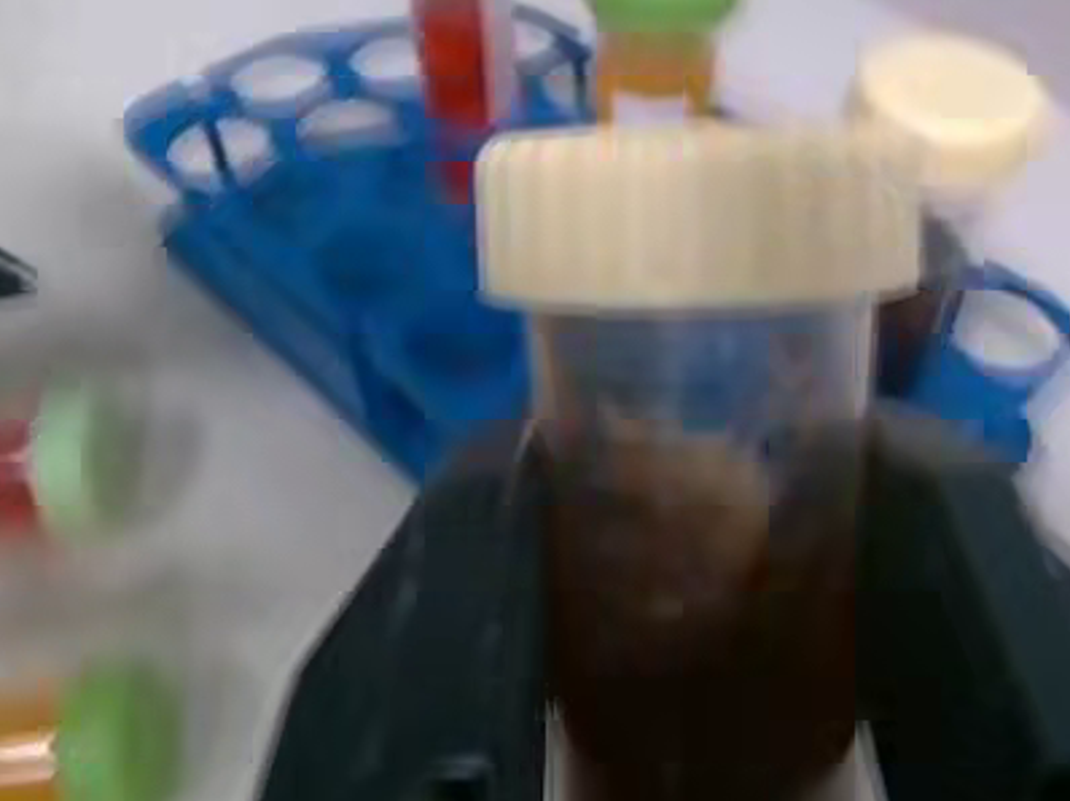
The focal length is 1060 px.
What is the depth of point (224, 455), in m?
0.28
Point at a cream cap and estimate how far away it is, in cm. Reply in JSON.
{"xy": [700, 213], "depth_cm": 7.2}
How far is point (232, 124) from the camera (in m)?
0.33
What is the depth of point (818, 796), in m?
0.08
